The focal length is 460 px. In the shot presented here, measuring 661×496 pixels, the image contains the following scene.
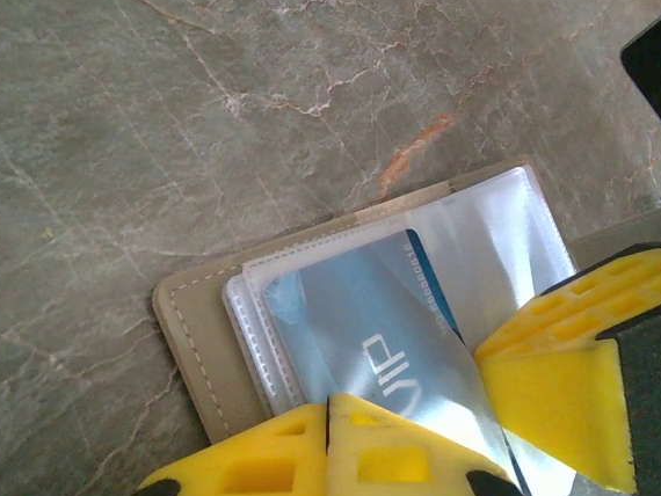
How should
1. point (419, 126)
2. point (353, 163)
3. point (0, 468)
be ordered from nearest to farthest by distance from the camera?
point (0, 468) < point (353, 163) < point (419, 126)

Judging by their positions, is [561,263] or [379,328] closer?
[379,328]

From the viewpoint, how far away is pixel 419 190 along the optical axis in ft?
0.48

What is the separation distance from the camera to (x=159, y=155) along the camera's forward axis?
0.327 ft

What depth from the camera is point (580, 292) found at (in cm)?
13.5

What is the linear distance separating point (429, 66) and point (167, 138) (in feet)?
0.36

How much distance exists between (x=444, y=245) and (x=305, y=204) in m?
0.05

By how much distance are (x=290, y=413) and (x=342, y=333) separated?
1.12 inches

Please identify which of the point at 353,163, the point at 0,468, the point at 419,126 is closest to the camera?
the point at 0,468

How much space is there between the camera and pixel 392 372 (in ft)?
0.37

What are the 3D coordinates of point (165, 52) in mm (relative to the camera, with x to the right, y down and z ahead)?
(-39, -46, 107)

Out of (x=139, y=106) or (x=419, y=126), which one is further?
(x=419, y=126)

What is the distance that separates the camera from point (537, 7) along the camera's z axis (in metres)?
0.25

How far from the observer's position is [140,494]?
60 millimetres

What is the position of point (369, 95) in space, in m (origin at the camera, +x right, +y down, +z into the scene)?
(0.012, -0.049, 0.147)

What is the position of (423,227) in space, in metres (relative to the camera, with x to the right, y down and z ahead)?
(0.028, -0.006, 0.136)

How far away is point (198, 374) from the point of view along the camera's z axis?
0.300ft

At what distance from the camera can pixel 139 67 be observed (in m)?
0.10

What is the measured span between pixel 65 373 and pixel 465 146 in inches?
5.79

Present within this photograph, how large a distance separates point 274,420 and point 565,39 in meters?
0.28

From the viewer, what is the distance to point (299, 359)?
10.0cm

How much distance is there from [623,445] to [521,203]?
0.294 ft

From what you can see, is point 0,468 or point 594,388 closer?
point 0,468
